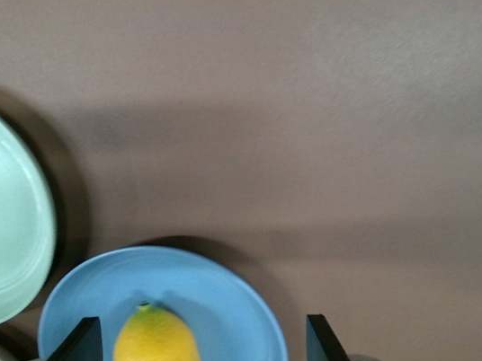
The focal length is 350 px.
Is the lemon positioned to the left or right of the gripper in this frame?
Left
Distance and direction, both horizontal and vertical, from the gripper's aim to the blue plate at (238,336)?
Right 2.1 cm / down 6.9 cm
I'm the arm. In my wrist camera, how far is the lemon above or below where I'm pointing?
Down 6.3 cm
how far ahead along the gripper direction is the blue plate at (238,336)
10.9 cm
how far is the lemon in front of gripper along the direction its pointing
6.9 cm
